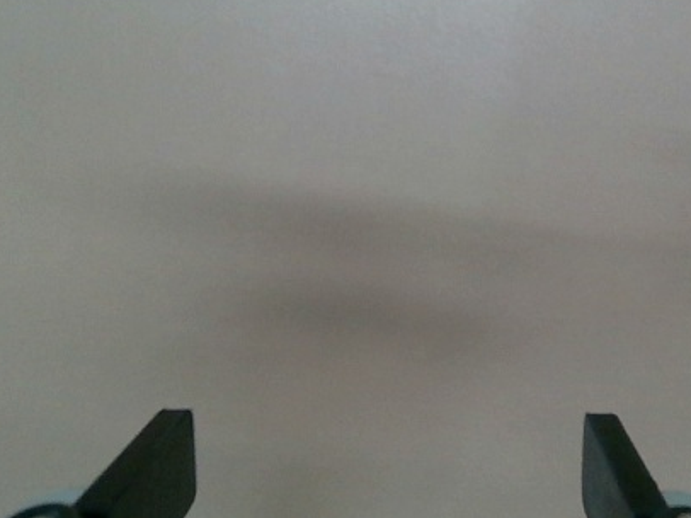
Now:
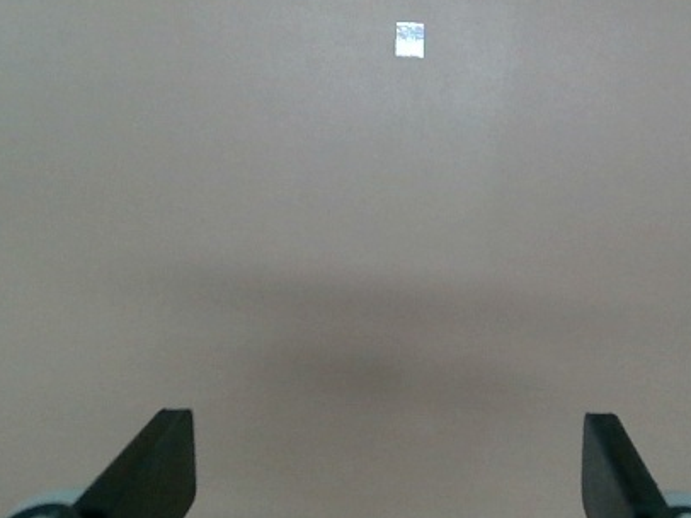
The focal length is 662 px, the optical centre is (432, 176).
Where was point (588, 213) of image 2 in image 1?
[611, 127]
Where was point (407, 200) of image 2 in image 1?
[412, 101]
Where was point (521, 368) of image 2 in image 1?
[526, 291]
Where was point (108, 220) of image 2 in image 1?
[70, 108]
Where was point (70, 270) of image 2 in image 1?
[28, 162]
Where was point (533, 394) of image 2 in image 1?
[537, 318]
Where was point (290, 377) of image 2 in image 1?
[274, 290]
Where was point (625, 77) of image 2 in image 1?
out of view
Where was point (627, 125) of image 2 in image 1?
[662, 29]
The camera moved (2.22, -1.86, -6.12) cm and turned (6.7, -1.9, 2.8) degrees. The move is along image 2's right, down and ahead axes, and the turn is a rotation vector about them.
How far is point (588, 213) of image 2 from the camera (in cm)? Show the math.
In image 1: (611, 127)
Lens distortion: small
With the camera's turn undone = (611, 127) rotated by (-6.7, 1.9, -2.8) degrees = (634, 195)
Parallax in x = 634 - 588 = 46 px
Pixels from centre = 634 - 432 = 202 px
Depth = (focal length * move right - pixels from centre * move ahead) / parallax = (662 * 2.22 - 202 * (-6.12)) / 46 = (1469.64 - (-1236.24)) / 46 = 2705.88 / 46 = 58.8 cm
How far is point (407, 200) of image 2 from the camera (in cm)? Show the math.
In image 1: (412, 101)
Lens distortion: small
With the camera's turn undone = (412, 101) rotated by (-6.7, 1.9, -2.8) degrees = (432, 179)
Parallax in x = 432 - 407 = 25 px
Pixels from centre = 432 - 432 = 0 px
Depth = (focal length * move right - pixels from centre * move ahead) / parallax = (662 * 2.22 - 0 * (-6.12)) / 25 = (1469.64 - 0) / 25 = 1469.64 / 25 = 58.8 cm
